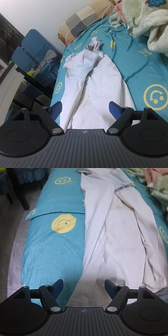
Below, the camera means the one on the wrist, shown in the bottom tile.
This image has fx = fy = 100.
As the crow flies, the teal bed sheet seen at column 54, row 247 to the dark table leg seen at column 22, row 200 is 80.4 centimetres.
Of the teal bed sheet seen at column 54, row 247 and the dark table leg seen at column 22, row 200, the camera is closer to the teal bed sheet.
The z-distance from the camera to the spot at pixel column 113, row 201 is 30.0 centimetres.
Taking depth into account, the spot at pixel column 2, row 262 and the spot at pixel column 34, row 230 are 63.8 centimetres apart.
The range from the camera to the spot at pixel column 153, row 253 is 22.3 centimetres.
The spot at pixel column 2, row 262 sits 58.4 centimetres from the camera.
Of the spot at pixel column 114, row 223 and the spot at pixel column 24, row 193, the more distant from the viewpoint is the spot at pixel column 24, row 193.
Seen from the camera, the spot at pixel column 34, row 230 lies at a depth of 25.8 centimetres.
